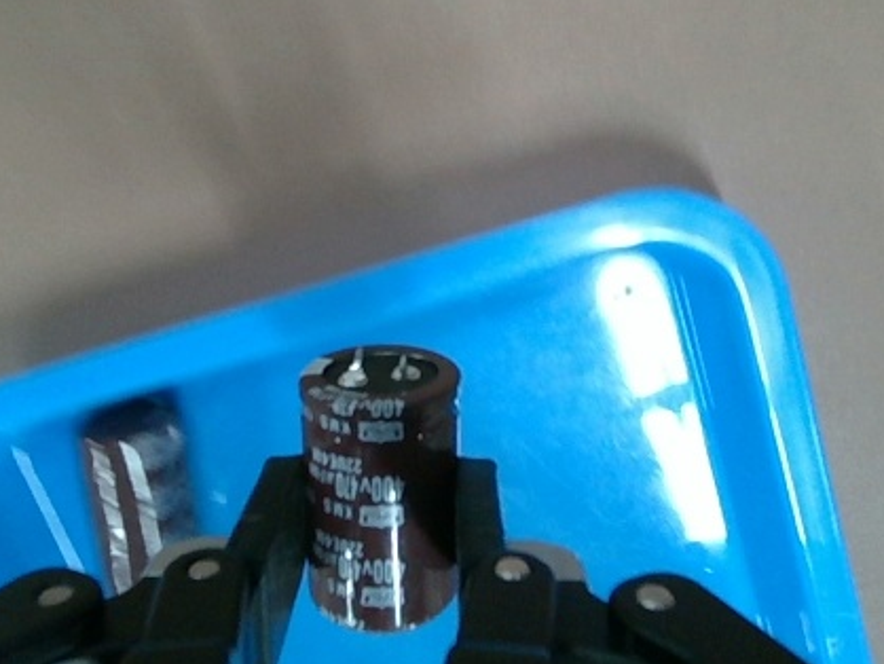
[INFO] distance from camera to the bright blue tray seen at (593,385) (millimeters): 252
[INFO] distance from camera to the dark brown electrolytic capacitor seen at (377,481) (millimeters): 144
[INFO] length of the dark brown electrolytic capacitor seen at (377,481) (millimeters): 52
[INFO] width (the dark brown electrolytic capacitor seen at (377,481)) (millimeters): 27
